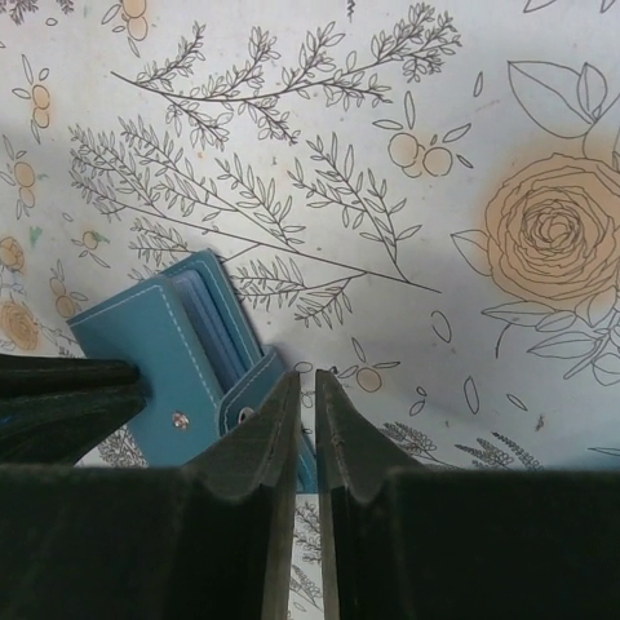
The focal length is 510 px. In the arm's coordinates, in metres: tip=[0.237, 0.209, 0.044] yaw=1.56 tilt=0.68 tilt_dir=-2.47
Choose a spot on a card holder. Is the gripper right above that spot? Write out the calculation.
Card holder: pixel (140, 326)
Spot straight below the gripper: (349, 344)
Gap right in the image ≈ -0.073 m
Gap up in the image ≈ 0.001 m
Image right, in the arm's axes = (cos(yaw), sin(yaw)) = (cos(1.56), sin(1.56)) = (0.011, 1.000)
Image up, in the arm's axes = (-sin(yaw), cos(yaw)) = (-1.000, 0.011)
Move = gap right × image right + gap up × image up = -0.073 × (0.011, 1.000) + 0.001 × (-1.000, 0.011) = (-0.002, -0.073) m
New position = tip + move = (0.237, 0.209) + (-0.002, -0.073) = (0.235, 0.136) m
Distance to move = √((-0.002)² + (-0.073)²) = 0.073 m
Lined up (within 0.02 m)? 0.073 ≥ 0.02, so no
